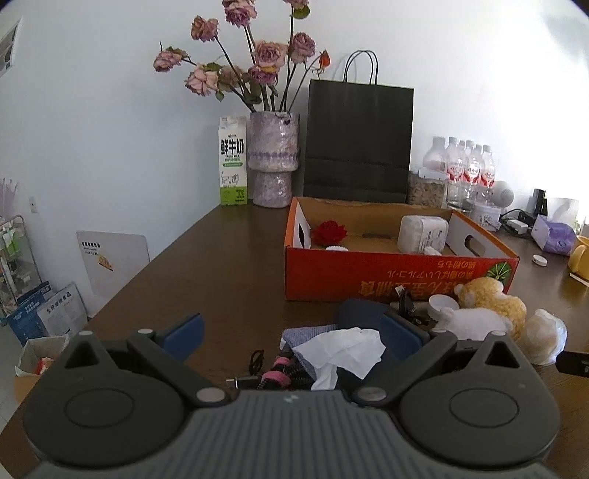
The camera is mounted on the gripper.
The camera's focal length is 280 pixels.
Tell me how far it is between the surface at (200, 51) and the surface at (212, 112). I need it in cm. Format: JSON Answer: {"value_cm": 20.9}
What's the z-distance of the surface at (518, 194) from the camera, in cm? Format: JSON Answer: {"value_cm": 66.7}
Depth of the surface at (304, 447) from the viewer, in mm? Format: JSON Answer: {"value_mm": 42}
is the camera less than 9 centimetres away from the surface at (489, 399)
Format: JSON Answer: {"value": true}
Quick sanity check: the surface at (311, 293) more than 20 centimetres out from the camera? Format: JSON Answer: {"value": true}
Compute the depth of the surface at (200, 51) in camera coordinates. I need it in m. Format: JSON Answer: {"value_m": 0.632}
